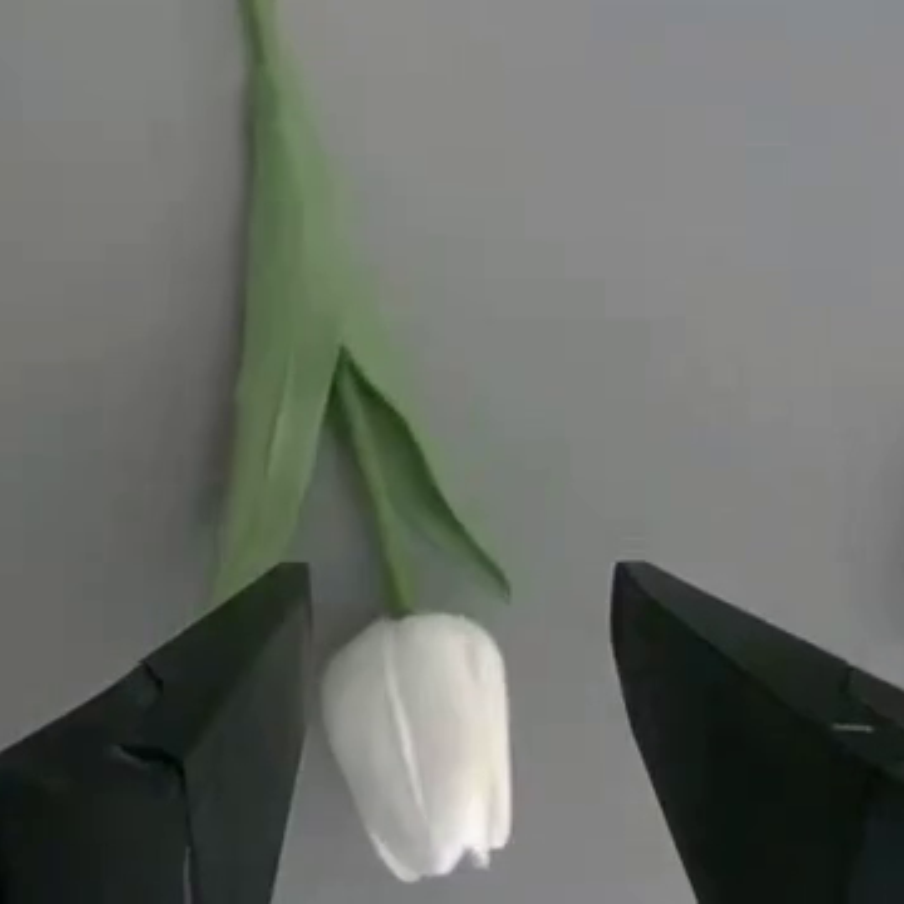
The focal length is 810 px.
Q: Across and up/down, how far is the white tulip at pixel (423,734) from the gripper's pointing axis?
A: It's 0.2 in left and 1.5 in down.
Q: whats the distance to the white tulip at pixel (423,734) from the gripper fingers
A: Close to 1.7 in.
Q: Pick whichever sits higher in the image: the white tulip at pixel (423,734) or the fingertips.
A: The fingertips are higher in the image.
